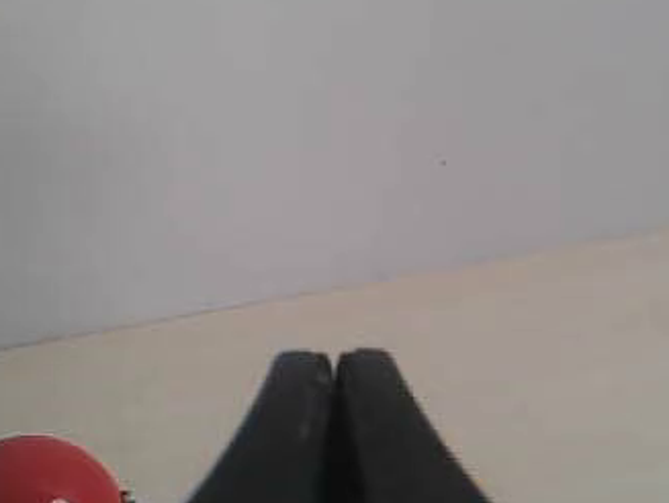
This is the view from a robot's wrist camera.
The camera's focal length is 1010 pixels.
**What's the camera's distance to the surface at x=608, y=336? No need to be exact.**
The distance between the lens and the surface at x=608, y=336 is 0.63 meters.

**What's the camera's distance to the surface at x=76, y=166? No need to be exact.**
The distance between the lens and the surface at x=76, y=166 is 0.68 meters.

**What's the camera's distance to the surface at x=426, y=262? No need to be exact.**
The distance between the lens and the surface at x=426, y=262 is 0.74 meters.

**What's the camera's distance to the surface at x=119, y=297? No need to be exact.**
The distance between the lens and the surface at x=119, y=297 is 0.73 meters.

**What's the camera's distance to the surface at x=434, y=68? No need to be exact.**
The distance between the lens and the surface at x=434, y=68 is 0.68 meters.

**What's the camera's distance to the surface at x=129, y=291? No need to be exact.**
The distance between the lens and the surface at x=129, y=291 is 0.72 meters.

